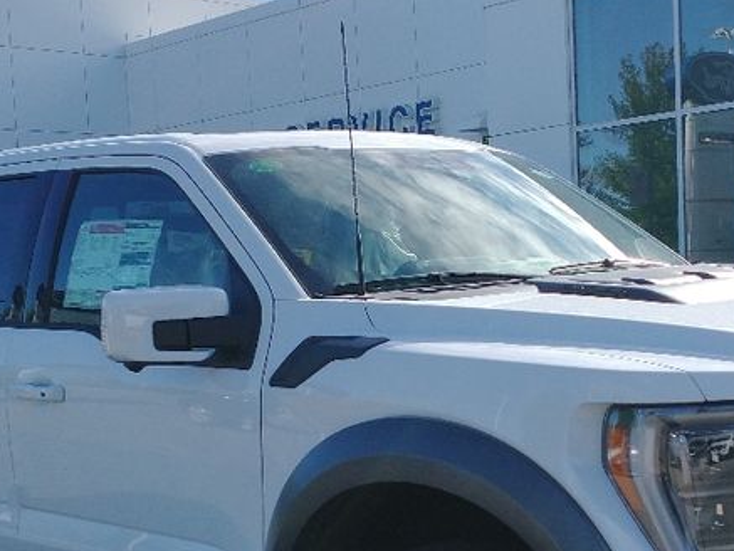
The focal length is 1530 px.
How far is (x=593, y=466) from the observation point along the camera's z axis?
3.20m

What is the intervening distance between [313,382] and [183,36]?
26.6 metres

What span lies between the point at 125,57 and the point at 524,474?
96.1ft

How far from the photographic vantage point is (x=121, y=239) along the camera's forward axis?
470 cm

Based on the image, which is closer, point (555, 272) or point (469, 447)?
point (469, 447)

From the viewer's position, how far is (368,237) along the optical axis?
4.31m

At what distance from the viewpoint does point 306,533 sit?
12.5ft

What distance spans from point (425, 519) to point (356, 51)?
21.8m

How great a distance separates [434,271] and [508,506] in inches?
44.9

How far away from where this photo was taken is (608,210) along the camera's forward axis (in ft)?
17.3

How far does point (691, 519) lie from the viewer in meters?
3.12

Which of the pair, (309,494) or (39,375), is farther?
(39,375)

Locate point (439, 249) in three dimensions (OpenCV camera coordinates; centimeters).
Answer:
(21, -7, 439)

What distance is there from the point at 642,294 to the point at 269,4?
24.3 meters

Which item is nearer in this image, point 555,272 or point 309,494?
point 309,494

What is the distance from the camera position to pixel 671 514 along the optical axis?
3.13 metres

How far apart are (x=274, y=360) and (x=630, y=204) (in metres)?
15.1

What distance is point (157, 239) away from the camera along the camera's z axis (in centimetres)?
454

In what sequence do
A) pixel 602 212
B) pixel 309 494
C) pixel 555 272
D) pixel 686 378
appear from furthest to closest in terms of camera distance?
pixel 602 212 → pixel 555 272 → pixel 309 494 → pixel 686 378

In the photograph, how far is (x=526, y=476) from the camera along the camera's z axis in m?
3.28

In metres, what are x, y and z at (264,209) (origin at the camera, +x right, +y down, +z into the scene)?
(-0.28, -0.18, 4.31)

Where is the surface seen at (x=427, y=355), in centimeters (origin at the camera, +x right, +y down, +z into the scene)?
(14, 19, 358)

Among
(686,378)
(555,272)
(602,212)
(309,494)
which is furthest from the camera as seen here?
(602,212)
